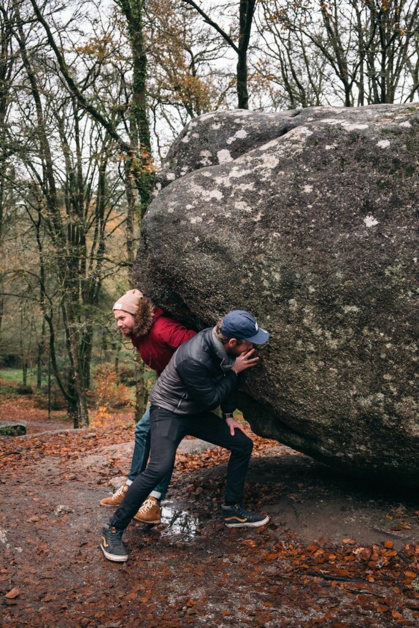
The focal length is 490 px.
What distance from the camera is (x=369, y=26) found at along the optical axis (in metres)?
13.3

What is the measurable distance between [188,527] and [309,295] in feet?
9.73

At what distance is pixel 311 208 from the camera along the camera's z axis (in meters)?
4.66

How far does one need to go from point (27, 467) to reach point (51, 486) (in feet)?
4.63

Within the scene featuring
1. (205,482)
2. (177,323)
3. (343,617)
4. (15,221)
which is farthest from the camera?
(15,221)

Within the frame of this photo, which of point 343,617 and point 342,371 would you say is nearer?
point 343,617

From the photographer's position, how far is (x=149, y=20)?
13.2 meters

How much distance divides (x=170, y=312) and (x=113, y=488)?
300 cm

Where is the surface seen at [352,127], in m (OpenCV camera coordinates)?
(1.40, -1.83, 4.79)

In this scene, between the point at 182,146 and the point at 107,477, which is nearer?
the point at 182,146

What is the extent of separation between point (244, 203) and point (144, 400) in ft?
34.3

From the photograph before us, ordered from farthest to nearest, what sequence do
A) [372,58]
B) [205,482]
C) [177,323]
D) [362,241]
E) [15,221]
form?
[15,221] > [372,58] > [205,482] > [177,323] > [362,241]

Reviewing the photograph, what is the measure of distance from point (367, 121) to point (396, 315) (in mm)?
1982

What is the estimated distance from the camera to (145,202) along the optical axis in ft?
42.7

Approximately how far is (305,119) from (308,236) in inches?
59.5

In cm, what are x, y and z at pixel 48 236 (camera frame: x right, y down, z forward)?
(-640, -308, 1936)

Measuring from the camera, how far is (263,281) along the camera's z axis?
4.74 metres

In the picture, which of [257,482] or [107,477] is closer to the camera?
[257,482]

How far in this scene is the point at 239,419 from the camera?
14289mm

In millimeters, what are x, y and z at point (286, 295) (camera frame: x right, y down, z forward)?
(740, -179, 4676)

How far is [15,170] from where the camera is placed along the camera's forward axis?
14.9 meters

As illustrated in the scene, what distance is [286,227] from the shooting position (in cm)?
471

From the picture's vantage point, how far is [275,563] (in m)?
4.41
